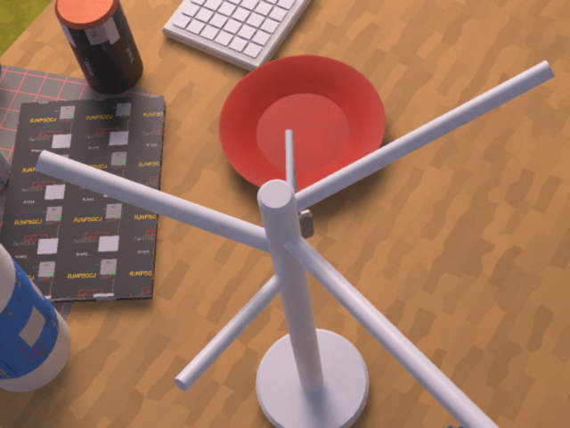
The segment joining the plate seen at (305, 105) and the book seen at (77, 221) has a length of 27.2 centimeters.
The estimated depth of the plug seen at (306, 224) from the camera is 76.9 centimeters.
Between the plug seen at (306, 224) and the can seen at (101, 44), the distance is 31.8 centimeters.
Of point (285, 209) and the plate seen at (305, 105), the one with the larger depth is the plate seen at (305, 105).
The z-distance from the camera to the book seen at (77, 221) is 91.9 centimeters.
The estimated depth of point (569, 320) from the camera is 83.8 centimeters.
Between point (323, 330) and point (298, 287), the one that lies farther from the camera is point (323, 330).
Between the can seen at (101, 44) and point (306, 261), the one that comes first in depth is point (306, 261).
